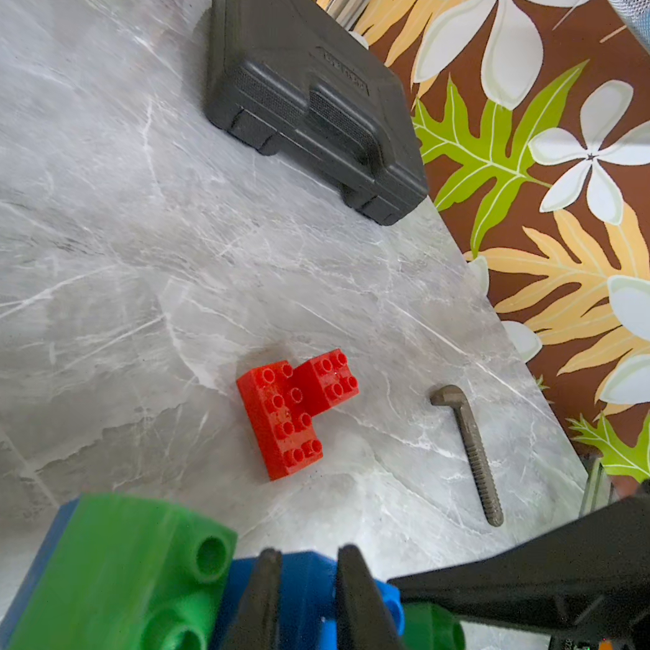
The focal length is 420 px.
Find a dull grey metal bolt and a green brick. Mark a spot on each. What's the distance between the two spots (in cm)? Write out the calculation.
Dull grey metal bolt: pixel (447, 396), depth ≈ 40.1 cm
Green brick: pixel (119, 616), depth ≈ 8.3 cm
Gap across the image ≈ 17.3 cm
Depth gap = 40.1 − 8.3 = 31.8 cm
Straight-line distance = √(gap across the image² + depth gap²) = √(17.3² + 31.8²) = 36.2 cm
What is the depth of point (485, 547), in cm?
36.5
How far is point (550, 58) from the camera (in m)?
0.52
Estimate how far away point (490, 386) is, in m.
0.49
